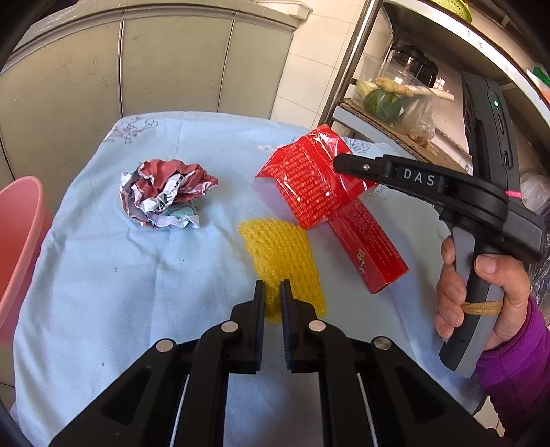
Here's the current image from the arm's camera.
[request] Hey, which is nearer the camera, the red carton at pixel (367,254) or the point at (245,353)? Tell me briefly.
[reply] That's the point at (245,353).
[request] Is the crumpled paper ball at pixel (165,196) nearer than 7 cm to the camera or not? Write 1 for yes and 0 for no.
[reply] 0
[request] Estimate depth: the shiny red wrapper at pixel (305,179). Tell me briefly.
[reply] It's about 18.3 cm away.
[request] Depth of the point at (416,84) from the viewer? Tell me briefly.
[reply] About 36.9 cm.
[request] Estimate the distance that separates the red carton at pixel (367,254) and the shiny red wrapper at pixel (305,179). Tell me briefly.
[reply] Straight line: 8.5 cm.
